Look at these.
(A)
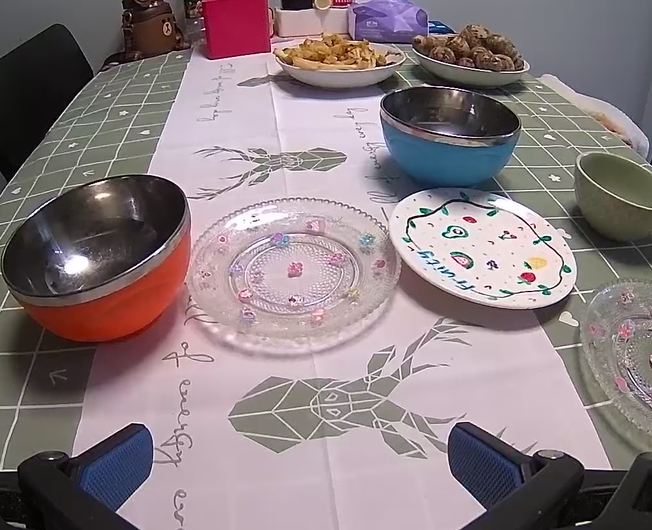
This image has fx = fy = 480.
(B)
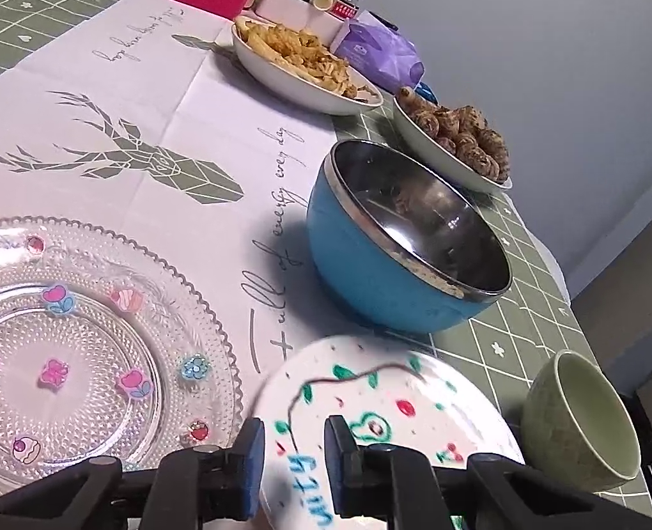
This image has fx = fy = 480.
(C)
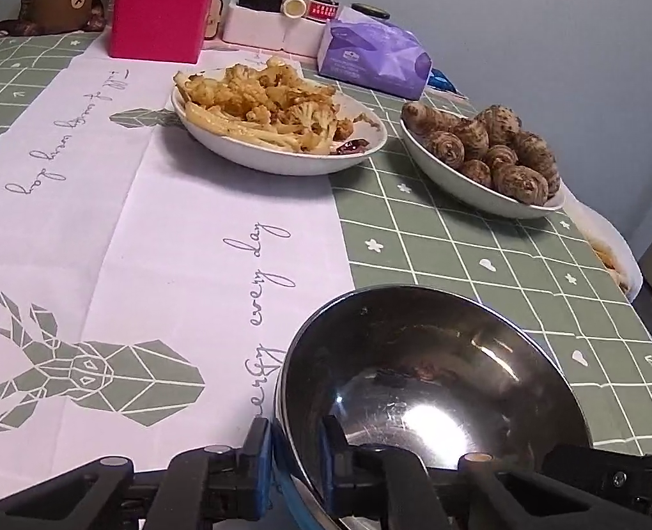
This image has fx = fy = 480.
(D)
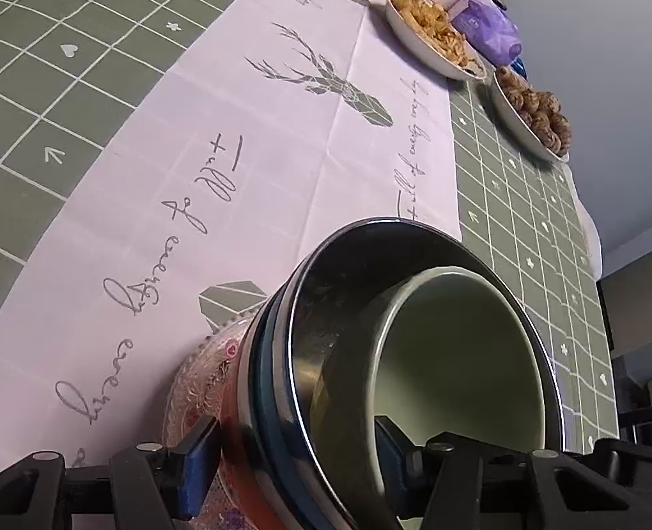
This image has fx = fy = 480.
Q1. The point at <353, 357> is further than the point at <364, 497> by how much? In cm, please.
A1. 2.1 cm

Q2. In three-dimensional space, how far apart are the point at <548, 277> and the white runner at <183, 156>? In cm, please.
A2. 43.7 cm

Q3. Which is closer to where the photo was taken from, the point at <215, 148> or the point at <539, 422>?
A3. the point at <539, 422>

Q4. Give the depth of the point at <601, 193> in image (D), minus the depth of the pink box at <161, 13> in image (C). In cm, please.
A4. 83.6 cm

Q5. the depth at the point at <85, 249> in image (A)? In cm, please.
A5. 30.9 cm

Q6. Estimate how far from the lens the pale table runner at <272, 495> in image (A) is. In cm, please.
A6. 21.2 cm

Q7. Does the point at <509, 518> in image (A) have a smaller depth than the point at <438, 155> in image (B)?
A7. yes

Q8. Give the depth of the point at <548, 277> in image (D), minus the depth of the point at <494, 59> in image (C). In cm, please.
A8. -31.9 cm

